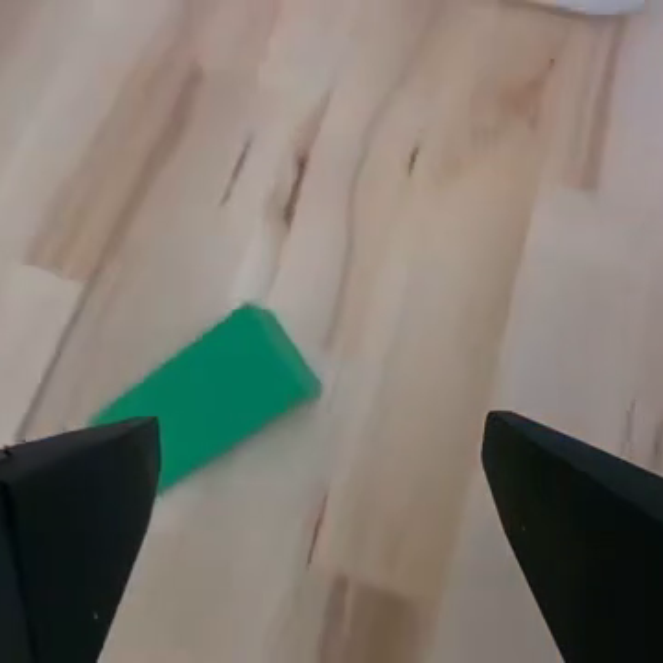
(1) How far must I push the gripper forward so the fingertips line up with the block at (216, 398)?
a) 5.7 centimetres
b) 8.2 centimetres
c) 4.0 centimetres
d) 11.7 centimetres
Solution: a
